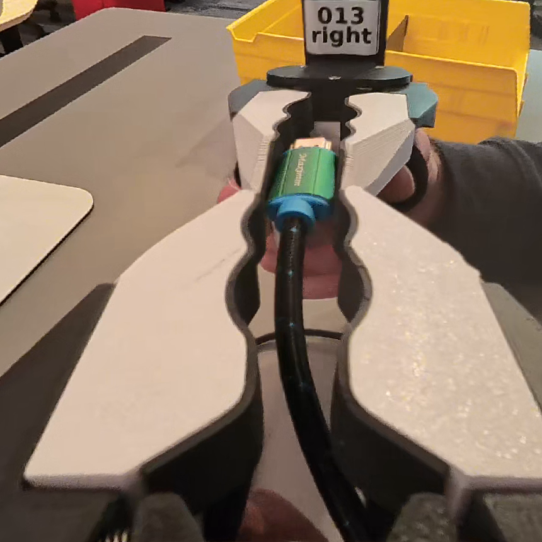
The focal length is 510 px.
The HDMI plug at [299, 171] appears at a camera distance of 146 millimetres.
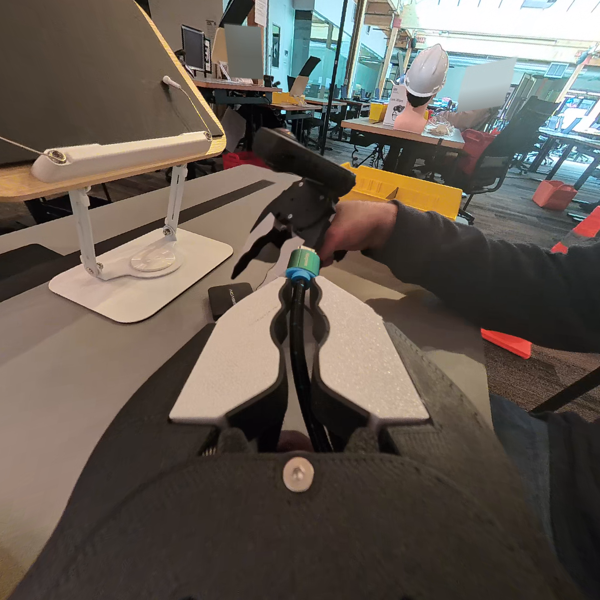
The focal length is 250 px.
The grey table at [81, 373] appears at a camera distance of 256 millimetres.
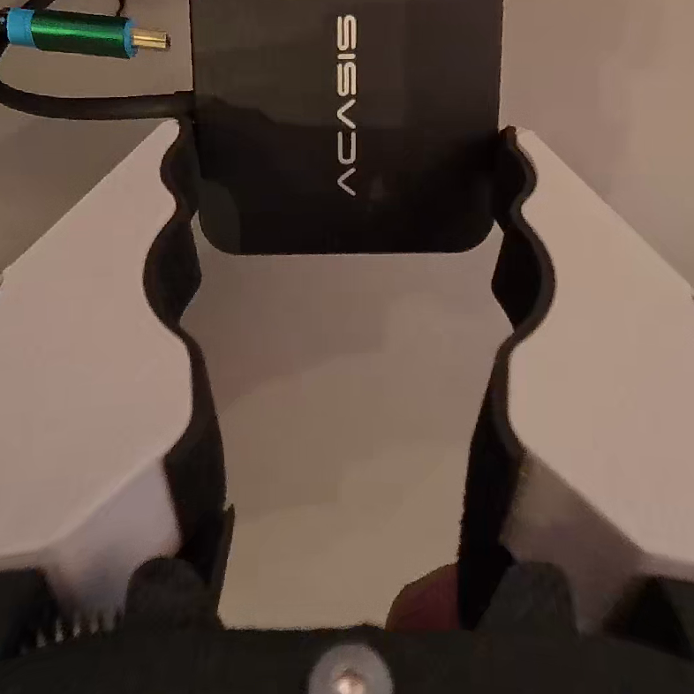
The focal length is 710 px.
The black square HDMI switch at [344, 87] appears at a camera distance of 132 millimetres.
